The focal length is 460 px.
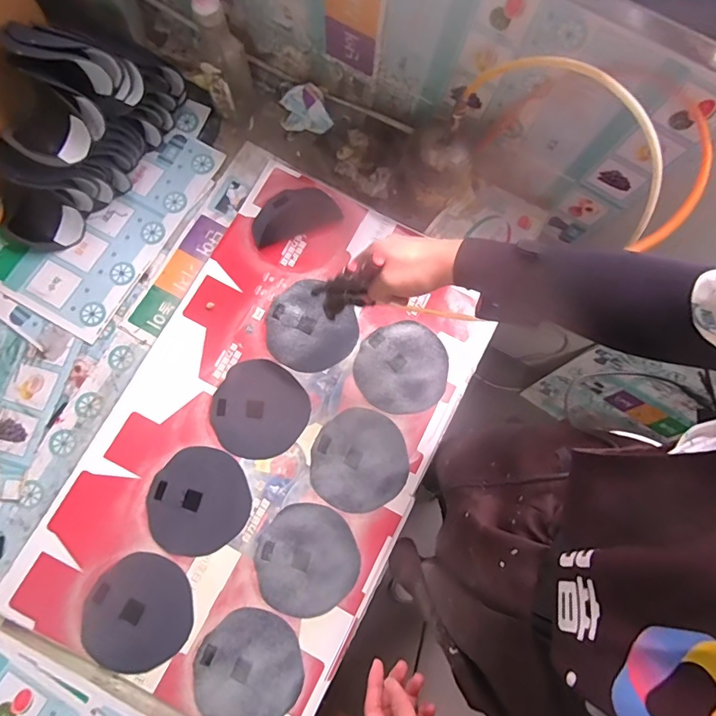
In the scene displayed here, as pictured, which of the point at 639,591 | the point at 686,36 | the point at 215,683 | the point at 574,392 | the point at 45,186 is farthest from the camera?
the point at 574,392

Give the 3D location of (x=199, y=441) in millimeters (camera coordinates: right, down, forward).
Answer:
(-240, 125, 688)

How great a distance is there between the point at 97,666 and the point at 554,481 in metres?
0.660

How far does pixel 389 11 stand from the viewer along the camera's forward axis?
2.088 feet

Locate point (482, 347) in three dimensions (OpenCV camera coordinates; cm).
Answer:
(20.1, -1.8, 73.9)

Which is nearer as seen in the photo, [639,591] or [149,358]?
[639,591]

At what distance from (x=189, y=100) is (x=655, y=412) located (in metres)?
1.389

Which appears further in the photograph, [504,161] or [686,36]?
[504,161]

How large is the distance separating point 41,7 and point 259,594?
913mm

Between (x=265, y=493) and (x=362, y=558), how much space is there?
171 mm

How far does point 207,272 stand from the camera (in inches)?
29.44

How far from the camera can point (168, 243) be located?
0.766 metres

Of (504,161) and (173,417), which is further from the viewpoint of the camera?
(504,161)

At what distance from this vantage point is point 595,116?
24.72 inches

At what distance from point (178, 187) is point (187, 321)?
0.807ft

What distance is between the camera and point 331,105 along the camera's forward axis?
2.680 feet

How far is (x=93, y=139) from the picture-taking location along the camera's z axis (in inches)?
26.76

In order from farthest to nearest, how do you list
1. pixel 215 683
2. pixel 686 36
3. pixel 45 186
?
pixel 45 186 → pixel 215 683 → pixel 686 36

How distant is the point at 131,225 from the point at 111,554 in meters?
0.518

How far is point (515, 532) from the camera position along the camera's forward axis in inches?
16.54

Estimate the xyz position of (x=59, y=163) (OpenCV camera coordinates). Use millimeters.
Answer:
(-435, -284, 664)

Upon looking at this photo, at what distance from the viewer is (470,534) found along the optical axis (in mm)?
446

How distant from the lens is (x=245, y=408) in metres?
0.701
